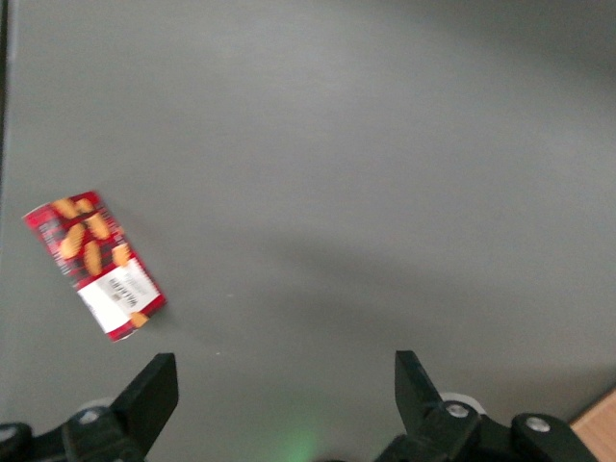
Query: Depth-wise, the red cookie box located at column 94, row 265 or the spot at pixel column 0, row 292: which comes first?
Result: The red cookie box located at column 94, row 265
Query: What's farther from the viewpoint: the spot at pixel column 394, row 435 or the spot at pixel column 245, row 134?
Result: The spot at pixel column 394, row 435
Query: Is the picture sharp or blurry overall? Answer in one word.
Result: Blurry
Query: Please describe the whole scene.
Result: A small red packet with a white label and pictures of golden-brown, oval food pieces lies at an angle on a plain grey surface. Two black gripper fingers with metal screws reach in from the bottom edge. A bit of light wood shows in the lower right corner, and there is a faint green glow near the bottom.
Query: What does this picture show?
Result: It shows a red snack packet on a grey surface, seen from above with a black gripper at the bottom of the view.
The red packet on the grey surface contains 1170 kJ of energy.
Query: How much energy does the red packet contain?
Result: The red packet contains 1170 kJ of energy.
